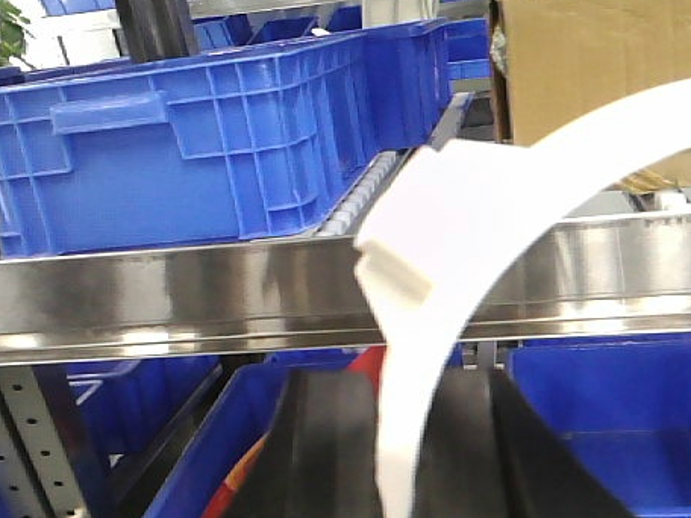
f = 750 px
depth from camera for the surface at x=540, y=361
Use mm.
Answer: 1310 mm
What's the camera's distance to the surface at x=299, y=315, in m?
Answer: 0.655 m
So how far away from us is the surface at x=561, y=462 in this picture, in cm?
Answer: 8.6 cm
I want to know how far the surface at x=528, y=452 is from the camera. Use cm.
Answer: 8.8 cm
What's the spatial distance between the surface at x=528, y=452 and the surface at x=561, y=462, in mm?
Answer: 4 mm
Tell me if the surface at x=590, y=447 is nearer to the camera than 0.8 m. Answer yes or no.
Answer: no
